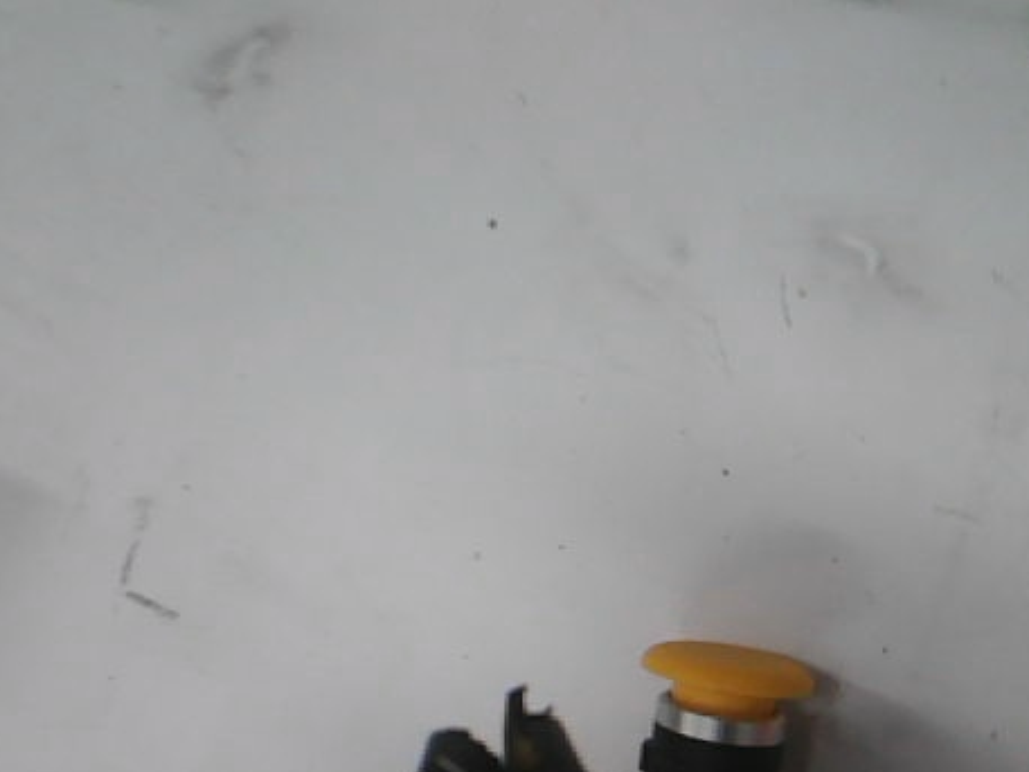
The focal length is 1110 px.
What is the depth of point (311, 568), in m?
0.294
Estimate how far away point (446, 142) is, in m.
0.289
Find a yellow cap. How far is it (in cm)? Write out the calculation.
Position in the image: (719, 680)
Edges: (650, 668), (807, 695)
Apparent size = sqrt((807 - 650)^2 + (695 - 668)^2) = 159 px
Physical size ≈ 3.3 cm
Distance from the camera = focal length * physical size / apparent size = 1110 * 3.3 / 159 = 23.0 cm
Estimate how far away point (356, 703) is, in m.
0.289
